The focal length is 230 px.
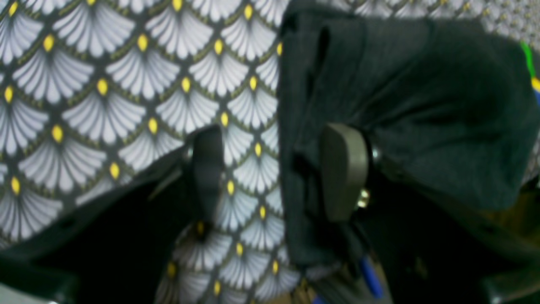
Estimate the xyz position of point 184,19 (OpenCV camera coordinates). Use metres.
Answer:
(-0.048, -0.072, 0.121)

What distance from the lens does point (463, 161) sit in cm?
16.4

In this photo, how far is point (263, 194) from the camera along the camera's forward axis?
0.466ft

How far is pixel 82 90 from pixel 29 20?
0.04 meters

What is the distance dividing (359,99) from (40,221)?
0.569 feet

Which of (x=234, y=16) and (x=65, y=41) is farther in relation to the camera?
(x=234, y=16)

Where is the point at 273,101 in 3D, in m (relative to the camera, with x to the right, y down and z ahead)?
(-0.001, -0.031, 0.136)

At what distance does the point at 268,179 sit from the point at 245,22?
94 millimetres

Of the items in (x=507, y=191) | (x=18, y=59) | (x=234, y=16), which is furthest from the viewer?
(x=507, y=191)

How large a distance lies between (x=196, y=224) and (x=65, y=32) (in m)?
0.11

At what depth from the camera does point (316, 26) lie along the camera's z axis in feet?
0.43

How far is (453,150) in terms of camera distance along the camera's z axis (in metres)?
0.16

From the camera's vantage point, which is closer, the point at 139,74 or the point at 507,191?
the point at 139,74

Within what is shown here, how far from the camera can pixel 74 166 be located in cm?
10.6

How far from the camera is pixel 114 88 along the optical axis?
0.364 ft

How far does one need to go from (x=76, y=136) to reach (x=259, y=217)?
0.338ft

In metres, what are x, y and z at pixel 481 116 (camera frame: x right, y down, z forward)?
(0.148, -0.027, 0.162)

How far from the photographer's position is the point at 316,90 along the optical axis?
13.1 centimetres

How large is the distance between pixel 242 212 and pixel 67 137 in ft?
0.31

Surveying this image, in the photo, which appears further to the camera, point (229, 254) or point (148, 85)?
point (229, 254)

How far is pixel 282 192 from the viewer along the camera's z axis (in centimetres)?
13.8

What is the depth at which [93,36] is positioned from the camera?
0.350ft

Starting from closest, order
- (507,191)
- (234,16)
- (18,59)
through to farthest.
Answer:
1. (18,59)
2. (234,16)
3. (507,191)
